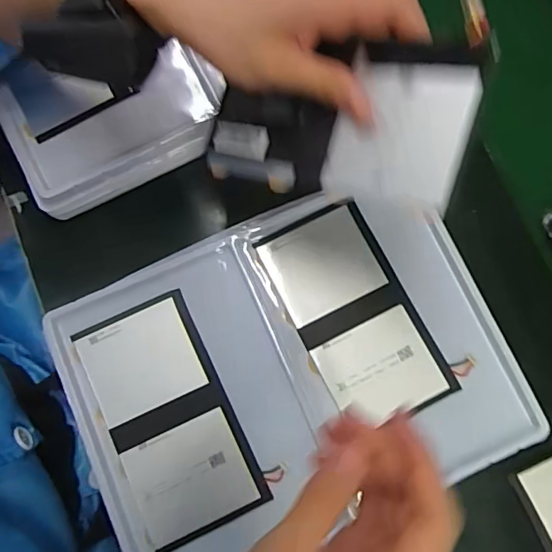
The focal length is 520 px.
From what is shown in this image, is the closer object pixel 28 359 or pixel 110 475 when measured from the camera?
pixel 110 475

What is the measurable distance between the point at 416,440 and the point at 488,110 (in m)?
0.480

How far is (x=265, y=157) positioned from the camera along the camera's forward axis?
0.333 meters

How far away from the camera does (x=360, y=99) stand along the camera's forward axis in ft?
0.964

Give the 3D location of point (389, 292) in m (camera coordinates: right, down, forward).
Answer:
(0.090, 0.013, 0.414)

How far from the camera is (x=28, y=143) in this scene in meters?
0.413

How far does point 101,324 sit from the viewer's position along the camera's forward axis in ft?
1.343

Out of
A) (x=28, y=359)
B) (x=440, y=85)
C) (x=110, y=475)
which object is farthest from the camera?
(x=28, y=359)

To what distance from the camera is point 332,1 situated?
0.277 m

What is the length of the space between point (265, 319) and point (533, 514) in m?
0.245

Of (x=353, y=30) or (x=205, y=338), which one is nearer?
(x=353, y=30)

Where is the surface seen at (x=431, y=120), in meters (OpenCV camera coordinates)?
(0.082, -0.082, 0.276)

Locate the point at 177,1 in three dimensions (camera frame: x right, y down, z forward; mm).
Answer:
(-54, -151, 289)

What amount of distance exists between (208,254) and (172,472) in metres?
0.167

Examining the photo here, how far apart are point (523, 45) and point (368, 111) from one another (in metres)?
0.377

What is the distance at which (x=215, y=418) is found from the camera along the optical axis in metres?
0.398

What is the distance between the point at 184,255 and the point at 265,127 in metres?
0.133

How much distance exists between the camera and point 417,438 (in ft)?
0.777

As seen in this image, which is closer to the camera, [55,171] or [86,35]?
[86,35]

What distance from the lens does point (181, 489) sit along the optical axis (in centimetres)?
38.9

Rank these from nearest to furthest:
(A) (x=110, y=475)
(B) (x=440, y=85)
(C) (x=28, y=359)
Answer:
(B) (x=440, y=85) → (A) (x=110, y=475) → (C) (x=28, y=359)

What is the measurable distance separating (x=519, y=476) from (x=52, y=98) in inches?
18.87

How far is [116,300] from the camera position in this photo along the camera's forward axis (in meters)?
0.412
